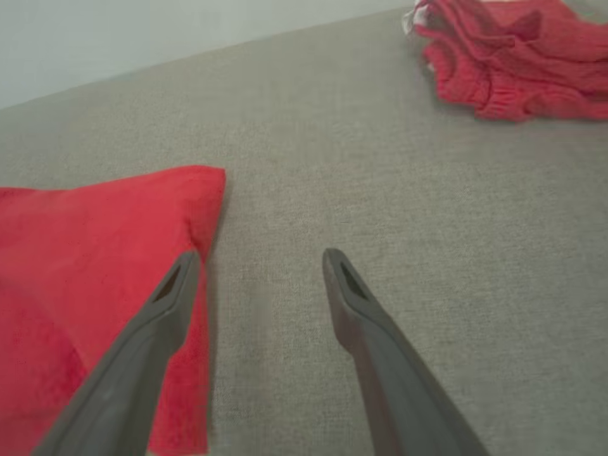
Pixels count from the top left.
Question: Camera-to-point at (178,119) range?
Options: 0.445 meters | 0.290 meters
Answer: 0.290 meters

Question: which is nearer, the point at (279,325) or the point at (398,106)
Options: the point at (279,325) | the point at (398,106)
Answer: the point at (279,325)

Question: Does the point at (321,396) lie farther from the camera than the point at (199,180)?
Options: No | Yes
Answer: No

